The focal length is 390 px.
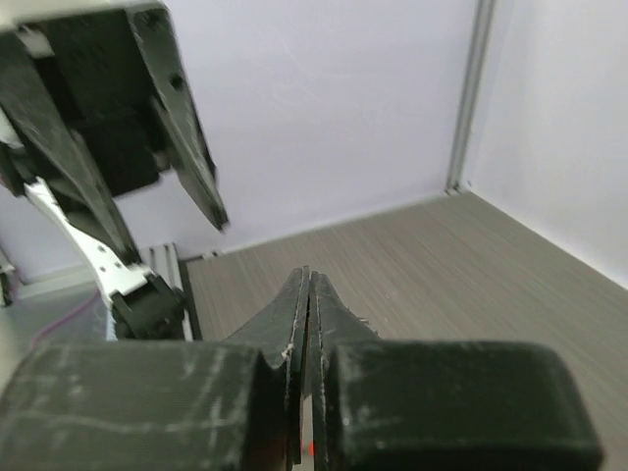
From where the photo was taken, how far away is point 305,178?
85.3 centimetres

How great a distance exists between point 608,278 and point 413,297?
0.360 m

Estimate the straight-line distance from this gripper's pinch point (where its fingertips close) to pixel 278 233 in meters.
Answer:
0.757

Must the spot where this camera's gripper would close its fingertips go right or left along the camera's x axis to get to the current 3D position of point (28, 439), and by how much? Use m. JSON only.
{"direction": "left", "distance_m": 0.019}

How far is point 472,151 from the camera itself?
94.9cm

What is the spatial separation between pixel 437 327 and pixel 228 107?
531 millimetres

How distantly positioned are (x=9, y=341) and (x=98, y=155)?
59.3cm

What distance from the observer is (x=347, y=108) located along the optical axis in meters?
0.801

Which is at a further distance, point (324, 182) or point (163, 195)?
point (324, 182)

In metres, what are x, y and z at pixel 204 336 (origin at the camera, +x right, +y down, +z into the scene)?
(-0.176, 0.161, 0.610)

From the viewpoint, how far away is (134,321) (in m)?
0.461

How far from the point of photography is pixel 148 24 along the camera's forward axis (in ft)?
0.650

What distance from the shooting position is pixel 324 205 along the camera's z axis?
0.912 metres

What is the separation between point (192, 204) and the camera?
779mm

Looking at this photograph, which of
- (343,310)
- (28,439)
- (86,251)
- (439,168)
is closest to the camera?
(28,439)

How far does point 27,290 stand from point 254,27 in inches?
24.96

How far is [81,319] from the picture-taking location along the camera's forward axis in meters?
0.646

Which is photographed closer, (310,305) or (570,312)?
(310,305)

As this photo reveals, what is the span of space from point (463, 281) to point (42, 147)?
0.665 metres

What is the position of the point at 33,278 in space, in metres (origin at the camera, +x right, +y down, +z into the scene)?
(-0.541, 0.083, 0.731)

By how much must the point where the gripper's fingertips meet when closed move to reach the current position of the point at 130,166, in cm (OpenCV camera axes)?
(-10.5, -5.8, 7.2)

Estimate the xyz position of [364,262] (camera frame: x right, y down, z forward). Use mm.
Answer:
(95, 53, 745)

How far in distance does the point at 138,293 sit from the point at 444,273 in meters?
0.515

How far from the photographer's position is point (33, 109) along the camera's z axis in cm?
16.6

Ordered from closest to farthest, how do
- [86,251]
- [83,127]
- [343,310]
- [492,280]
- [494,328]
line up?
[343,310] < [83,127] < [86,251] < [494,328] < [492,280]

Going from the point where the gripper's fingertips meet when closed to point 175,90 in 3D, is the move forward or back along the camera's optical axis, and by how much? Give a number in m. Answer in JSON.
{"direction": "forward", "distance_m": 0.051}
